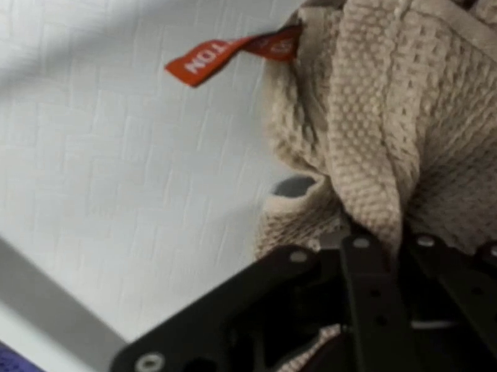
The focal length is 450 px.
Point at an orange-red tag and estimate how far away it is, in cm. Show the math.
Pixel: (192, 68)
Edge pixels: (170, 72), (299, 36)
Apparent size = √((299 − 170)² + (72 − 36)²) = 134 px
Physical size ≈ 4.2 cm
Distance from the camera = focal length × physical size ÷ apparent size = 450 × 4.2 ÷ 134 = 14.1 cm
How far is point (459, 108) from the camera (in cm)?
14.2
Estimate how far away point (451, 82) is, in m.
0.137
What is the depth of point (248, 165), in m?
0.164
